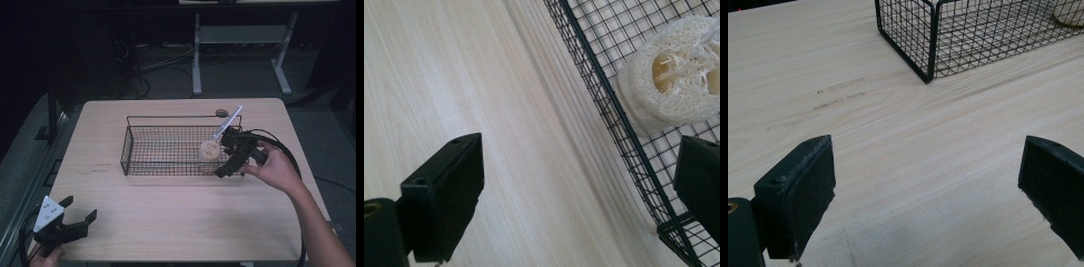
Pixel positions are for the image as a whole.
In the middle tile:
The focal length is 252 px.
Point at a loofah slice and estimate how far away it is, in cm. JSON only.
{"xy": [682, 76], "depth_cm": 14.6}
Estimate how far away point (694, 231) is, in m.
0.210
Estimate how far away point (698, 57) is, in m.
0.143
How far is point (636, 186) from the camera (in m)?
0.217
